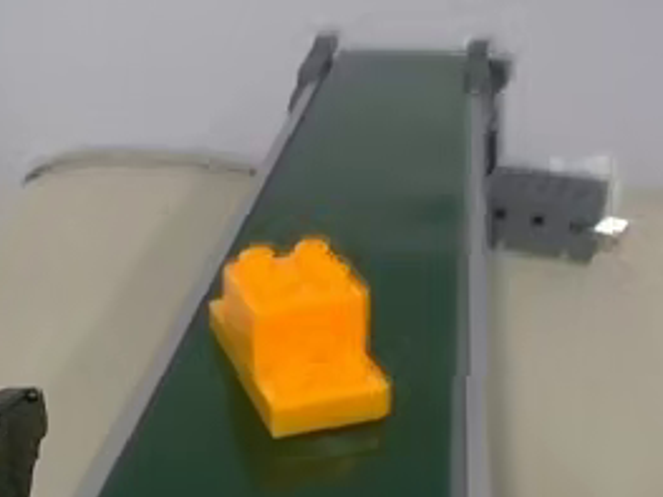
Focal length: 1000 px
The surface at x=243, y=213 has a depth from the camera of 38 cm.
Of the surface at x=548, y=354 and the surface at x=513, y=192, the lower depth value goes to the surface at x=548, y=354.
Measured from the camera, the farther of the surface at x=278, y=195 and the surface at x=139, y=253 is the surface at x=139, y=253.
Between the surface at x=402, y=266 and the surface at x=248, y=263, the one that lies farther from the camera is the surface at x=402, y=266.
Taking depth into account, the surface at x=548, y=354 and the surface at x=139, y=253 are 22 cm apart.
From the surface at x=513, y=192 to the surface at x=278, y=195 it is 18 cm.
